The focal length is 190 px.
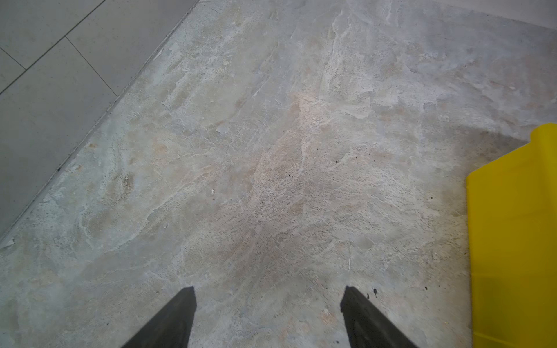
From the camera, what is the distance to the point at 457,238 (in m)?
0.20

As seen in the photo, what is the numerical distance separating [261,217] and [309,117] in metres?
0.13

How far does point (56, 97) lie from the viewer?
0.760ft

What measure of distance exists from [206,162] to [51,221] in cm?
16.0

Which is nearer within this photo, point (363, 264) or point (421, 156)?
point (363, 264)

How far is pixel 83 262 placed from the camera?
183 mm

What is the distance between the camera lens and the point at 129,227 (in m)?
0.20

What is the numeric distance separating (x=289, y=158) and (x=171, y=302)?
6.84 inches

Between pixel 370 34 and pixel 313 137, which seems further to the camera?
pixel 370 34

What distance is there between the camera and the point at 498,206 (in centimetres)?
17.3

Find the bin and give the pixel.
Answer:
(512, 241)

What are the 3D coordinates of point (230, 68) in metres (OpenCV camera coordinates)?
(-0.061, -0.148, 0.277)

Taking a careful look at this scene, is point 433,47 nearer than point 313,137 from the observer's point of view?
No

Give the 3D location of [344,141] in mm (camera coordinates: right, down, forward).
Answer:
(86, -43, 236)

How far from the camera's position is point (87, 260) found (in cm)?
18.3

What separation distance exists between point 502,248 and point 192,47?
0.41 meters

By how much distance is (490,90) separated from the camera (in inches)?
10.68

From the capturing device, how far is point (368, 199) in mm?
210
